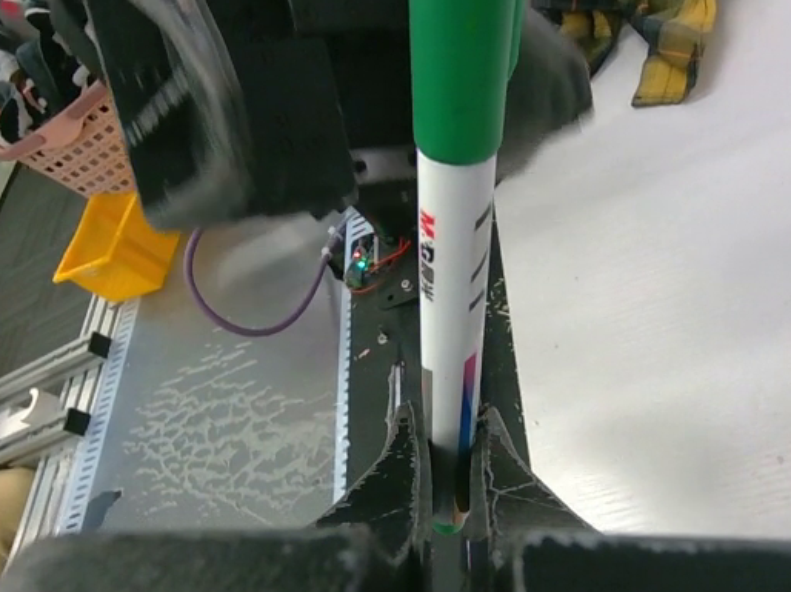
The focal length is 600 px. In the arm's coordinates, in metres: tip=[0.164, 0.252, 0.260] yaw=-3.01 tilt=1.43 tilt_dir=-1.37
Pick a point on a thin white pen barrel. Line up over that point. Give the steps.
Thin white pen barrel: pixel (454, 191)
Going straight down, the gripper lands at: (661, 570)
Error right in the image ≈ 0.038 m (as if seen from straight overhead; perspective puts the point's pixel left of the landing spot)
Error up in the image ≈ -0.005 m (as if seen from straight overhead; perspective puts the point's pixel above the landing spot)
Image right, in the arm's axes = (cos(yaw), sin(yaw)) = (cos(-3.01), sin(-3.01)) = (-0.991, -0.131)
Image up, in the arm's axes = (-sin(yaw), cos(yaw)) = (0.131, -0.991)
Move = error right * image right + error up * image up = 0.038 * (-0.991, -0.131) + (-0.005) * (0.131, -0.991) = (-0.038, 0.000) m
Goal = tip + move = (0.164, 0.252) + (-0.038, 0.000) = (0.126, 0.252) m
Length of the move = sqrt((-0.038)^2 + 0.000^2) = 0.038 m
Lined up before the move (within 0.02 m)? 0.038 >= 0.02, so no
